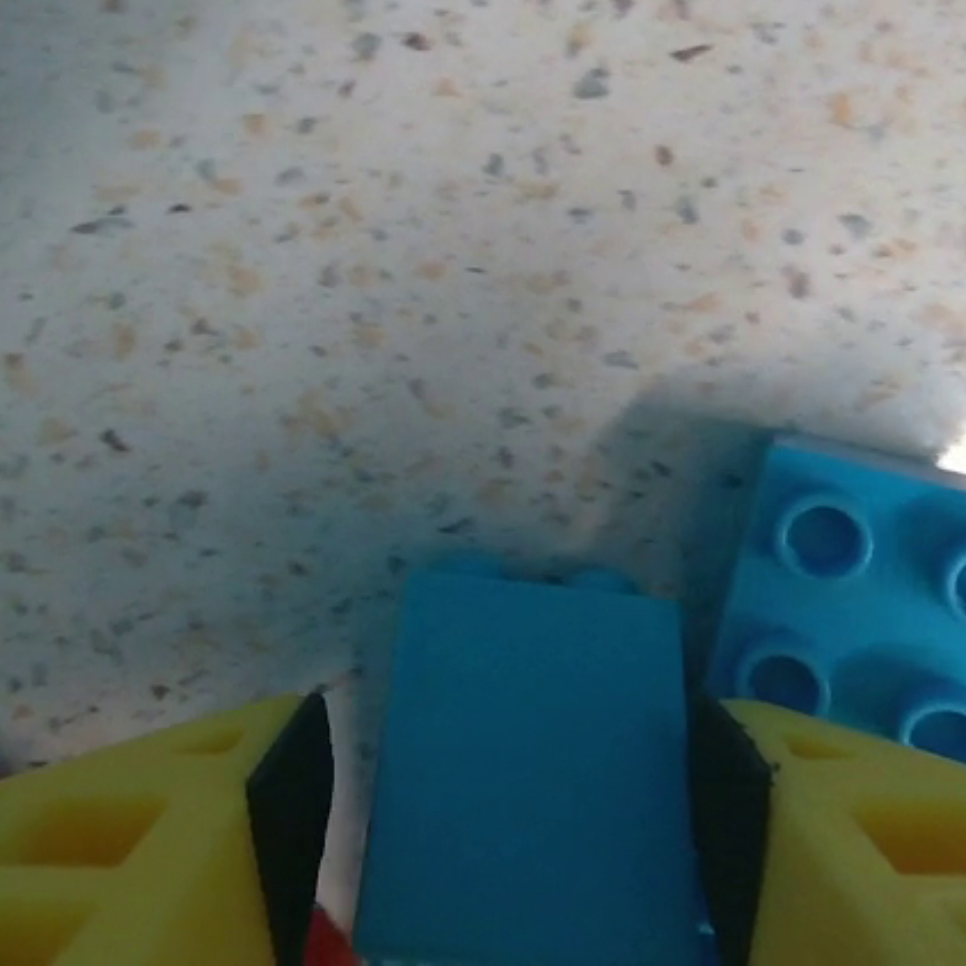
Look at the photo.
Input: Measure how far the light blue lego seen at <903, 598> is from the gripper's fingertips. In m, please. No need to be exact.
Output: about 0.05 m
